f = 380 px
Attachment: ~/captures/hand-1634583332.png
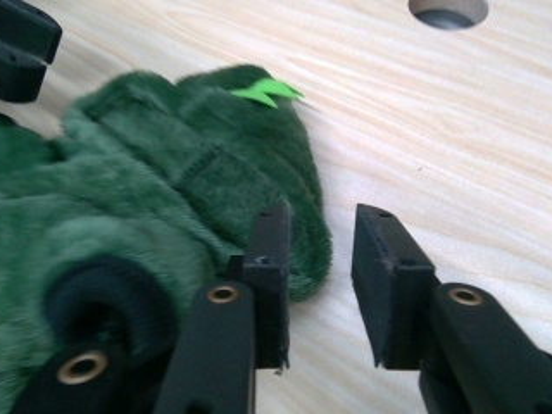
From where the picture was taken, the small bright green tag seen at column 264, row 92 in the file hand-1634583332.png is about 168 mm away.
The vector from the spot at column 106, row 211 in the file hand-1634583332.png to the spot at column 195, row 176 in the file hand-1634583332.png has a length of 36 mm.
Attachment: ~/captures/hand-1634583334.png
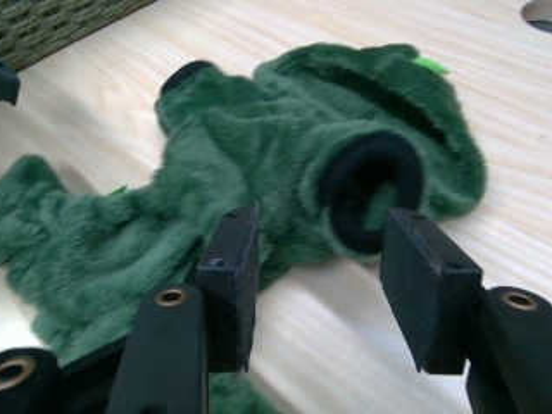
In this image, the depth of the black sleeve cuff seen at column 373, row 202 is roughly 158 mm.
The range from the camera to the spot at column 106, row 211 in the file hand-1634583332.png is 144 mm.
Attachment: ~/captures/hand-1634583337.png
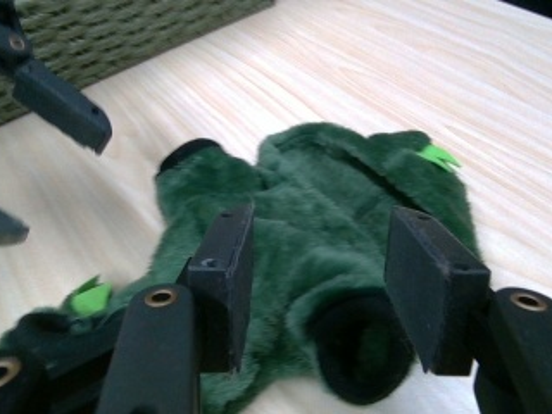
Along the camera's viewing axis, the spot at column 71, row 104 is 155 mm out.
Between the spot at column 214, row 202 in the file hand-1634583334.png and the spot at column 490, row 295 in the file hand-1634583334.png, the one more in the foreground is the spot at column 490, row 295 in the file hand-1634583334.png.
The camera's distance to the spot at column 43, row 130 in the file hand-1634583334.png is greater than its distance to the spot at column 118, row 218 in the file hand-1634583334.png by 89 mm.
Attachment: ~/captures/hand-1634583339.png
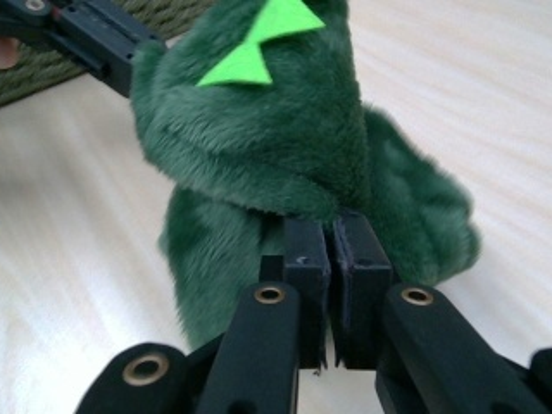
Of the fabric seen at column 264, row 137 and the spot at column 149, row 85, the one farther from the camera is the spot at column 149, row 85.
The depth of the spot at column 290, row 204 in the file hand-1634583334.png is 167 mm.
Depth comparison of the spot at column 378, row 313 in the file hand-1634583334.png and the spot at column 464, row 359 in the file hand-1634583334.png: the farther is the spot at column 378, row 313 in the file hand-1634583334.png.
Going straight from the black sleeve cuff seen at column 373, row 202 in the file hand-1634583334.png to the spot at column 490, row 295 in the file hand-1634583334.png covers 93 mm.
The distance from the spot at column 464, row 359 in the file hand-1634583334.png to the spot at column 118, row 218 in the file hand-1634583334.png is 151 mm.
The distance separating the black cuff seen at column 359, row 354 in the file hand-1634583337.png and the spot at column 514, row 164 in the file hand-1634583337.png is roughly 177 mm.
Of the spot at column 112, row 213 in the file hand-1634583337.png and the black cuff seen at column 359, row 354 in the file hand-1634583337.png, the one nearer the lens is the black cuff seen at column 359, row 354 in the file hand-1634583337.png.
